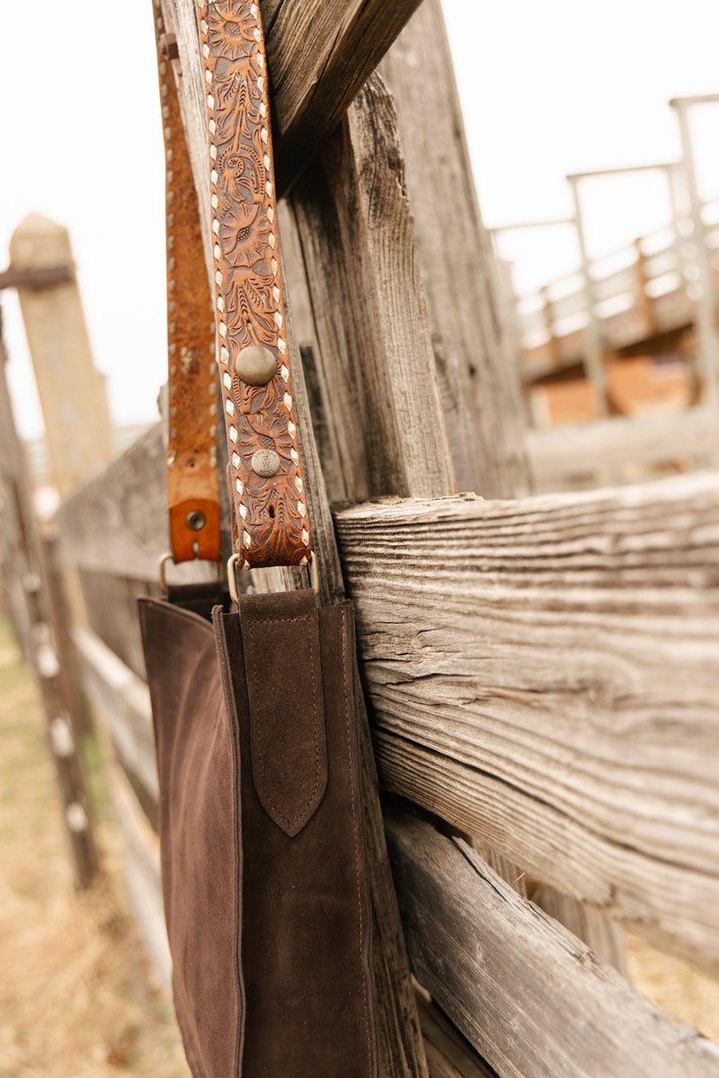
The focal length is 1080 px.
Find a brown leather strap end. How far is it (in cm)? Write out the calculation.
Location: (285, 705)
Opposite edges: (279, 595), (293, 834)
Apparent span = √((293 − 279)² + (834 − 595)²) = 239 px
True span ≈ 11.5 cm
Distance = focal length × true span ÷ apparent span = 1080 × 11.5 ÷ 239 = 52.0 cm
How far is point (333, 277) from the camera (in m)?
0.641
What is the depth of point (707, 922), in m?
0.379
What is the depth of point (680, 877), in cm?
38.4
